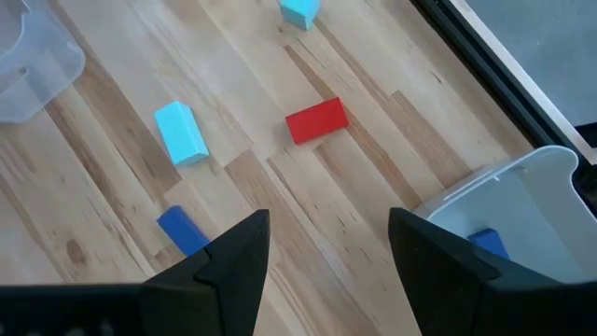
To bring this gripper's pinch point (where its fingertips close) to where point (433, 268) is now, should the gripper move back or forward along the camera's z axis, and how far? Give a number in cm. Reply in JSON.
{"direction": "back", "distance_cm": 3.3}

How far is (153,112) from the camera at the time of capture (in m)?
0.35

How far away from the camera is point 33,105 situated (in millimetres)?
349

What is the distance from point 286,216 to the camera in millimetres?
332

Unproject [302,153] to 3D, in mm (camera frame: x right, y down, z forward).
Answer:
(-2, -17, 334)

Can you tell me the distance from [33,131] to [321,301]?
1.289 feet

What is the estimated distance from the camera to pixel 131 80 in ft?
1.16

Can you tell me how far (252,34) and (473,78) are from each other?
24.9 centimetres

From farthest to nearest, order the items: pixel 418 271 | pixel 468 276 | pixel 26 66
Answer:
1. pixel 26 66
2. pixel 418 271
3. pixel 468 276

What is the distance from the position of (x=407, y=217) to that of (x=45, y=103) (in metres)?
0.44

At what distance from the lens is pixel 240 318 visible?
0.07 meters

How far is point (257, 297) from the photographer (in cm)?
8.9

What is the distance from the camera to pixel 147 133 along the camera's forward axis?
1.141 feet

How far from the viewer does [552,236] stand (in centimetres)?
30.6

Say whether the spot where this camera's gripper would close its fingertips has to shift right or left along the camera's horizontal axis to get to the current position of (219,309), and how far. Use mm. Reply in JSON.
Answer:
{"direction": "left", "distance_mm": 28}

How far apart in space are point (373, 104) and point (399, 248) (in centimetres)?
25.8

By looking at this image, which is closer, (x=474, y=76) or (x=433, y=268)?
(x=433, y=268)

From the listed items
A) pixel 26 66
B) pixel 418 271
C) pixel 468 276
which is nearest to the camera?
pixel 468 276

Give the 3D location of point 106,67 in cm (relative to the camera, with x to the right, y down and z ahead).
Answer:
(-23.4, -12.1, 35.6)

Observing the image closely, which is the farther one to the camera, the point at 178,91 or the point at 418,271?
the point at 178,91

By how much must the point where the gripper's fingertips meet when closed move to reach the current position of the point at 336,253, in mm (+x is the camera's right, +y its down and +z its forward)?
(24, 72, 217)

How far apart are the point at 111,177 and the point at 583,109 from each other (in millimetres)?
513

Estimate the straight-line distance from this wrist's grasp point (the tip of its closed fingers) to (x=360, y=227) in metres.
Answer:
0.23

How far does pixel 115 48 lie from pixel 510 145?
1.511 feet

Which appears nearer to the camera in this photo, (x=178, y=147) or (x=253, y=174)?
(x=178, y=147)

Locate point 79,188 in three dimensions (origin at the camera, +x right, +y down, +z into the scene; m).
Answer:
(-0.263, 0.022, 0.350)

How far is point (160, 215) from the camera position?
34.2 centimetres
